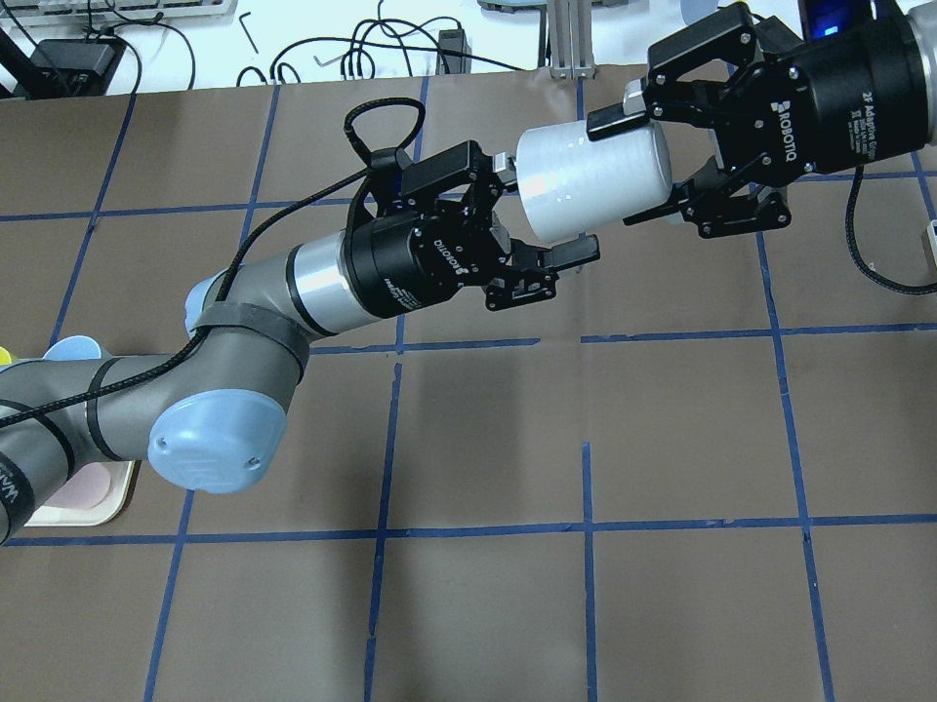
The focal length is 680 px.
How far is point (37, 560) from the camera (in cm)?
80.2
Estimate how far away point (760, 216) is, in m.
0.44
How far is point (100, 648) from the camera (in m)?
0.76
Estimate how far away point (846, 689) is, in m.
0.70
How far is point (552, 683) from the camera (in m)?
0.72
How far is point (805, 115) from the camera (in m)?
0.37
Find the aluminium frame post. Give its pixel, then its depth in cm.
(570, 21), 97.4 cm
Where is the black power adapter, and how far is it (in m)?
(455, 40), 1.212 m
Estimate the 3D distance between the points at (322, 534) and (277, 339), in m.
0.38
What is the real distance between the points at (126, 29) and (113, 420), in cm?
119.2
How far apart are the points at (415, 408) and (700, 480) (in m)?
0.36
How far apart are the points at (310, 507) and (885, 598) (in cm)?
66.0
